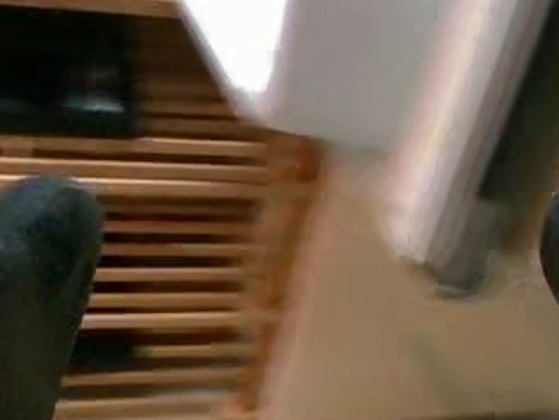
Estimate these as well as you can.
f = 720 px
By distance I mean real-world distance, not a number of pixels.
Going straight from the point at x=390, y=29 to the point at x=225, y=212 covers 55 centimeters.
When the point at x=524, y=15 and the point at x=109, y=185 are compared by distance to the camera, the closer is the point at x=524, y=15.
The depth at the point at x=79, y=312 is 10 centimeters.
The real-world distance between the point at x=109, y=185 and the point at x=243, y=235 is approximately 19 centimeters.
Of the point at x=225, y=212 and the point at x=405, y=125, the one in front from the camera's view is the point at x=405, y=125.
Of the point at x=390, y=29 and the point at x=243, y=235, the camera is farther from the point at x=243, y=235.
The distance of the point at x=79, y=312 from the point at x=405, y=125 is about 20 centimeters.
